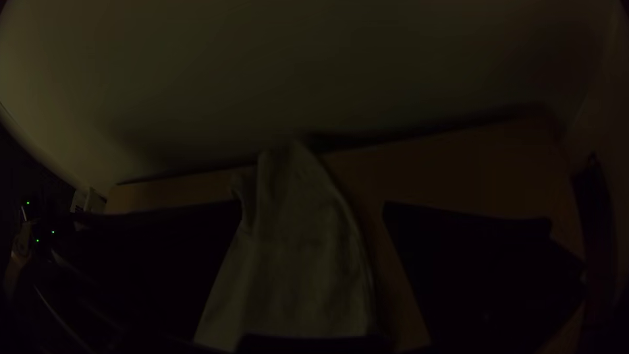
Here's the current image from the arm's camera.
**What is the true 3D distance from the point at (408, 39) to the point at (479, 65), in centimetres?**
It's about 11.5 centimetres.

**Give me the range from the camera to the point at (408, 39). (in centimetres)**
Maybe 19.4 centimetres.

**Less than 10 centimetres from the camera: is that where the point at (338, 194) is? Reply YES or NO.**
NO

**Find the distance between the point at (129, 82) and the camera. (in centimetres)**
Around 23.0 centimetres.

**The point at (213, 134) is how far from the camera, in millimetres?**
Its depth is about 348 millimetres.

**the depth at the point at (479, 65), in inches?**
8.2 inches or so.

